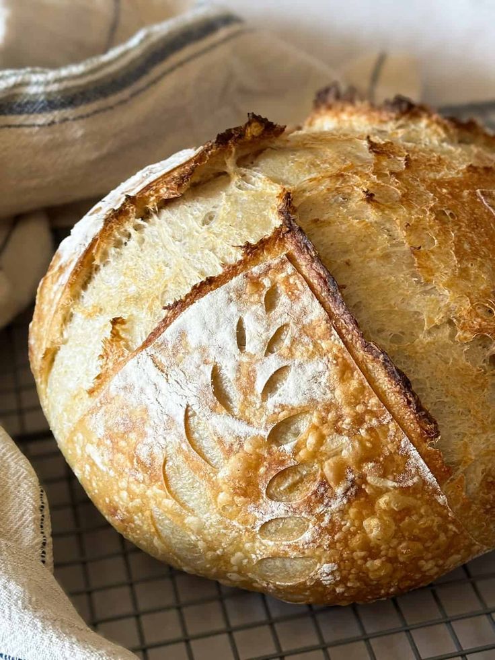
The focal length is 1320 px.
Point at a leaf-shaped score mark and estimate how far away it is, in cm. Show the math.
Pixel: (202, 438)
Endpoints: (185, 408), (218, 467)
Apparent size = √((218 - 185)² + (467 - 408)²) = 68 px
Physical size ≈ 2.7 cm
Distance = focal length · physical size / apparent size = 1320 · 2.7 / 68 = 52.4 cm
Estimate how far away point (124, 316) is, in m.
0.55
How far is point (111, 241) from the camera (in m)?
0.58
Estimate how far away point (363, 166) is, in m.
0.58
